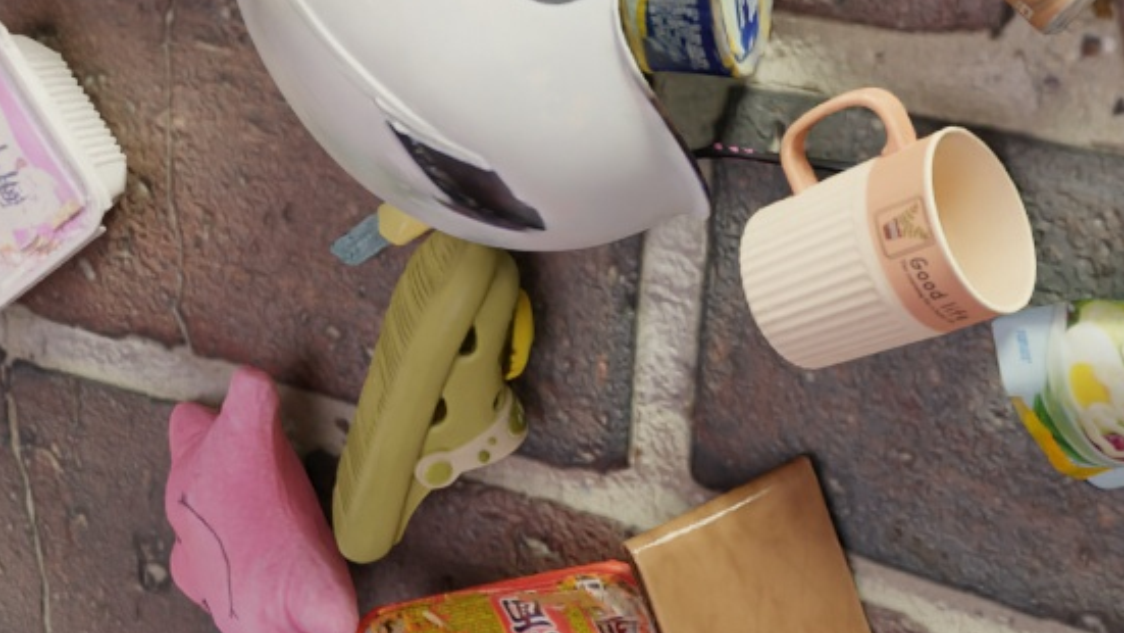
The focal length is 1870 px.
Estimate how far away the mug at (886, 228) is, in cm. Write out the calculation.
Edges: (739, 243), (1035, 243)
Real size ≈ 13.1 cm
Size in pixels = 1035 - 739 = 296 px
Distance = focal length × real size / size in pixels = 1870 × 13.1 / 296 = 82.8 cm
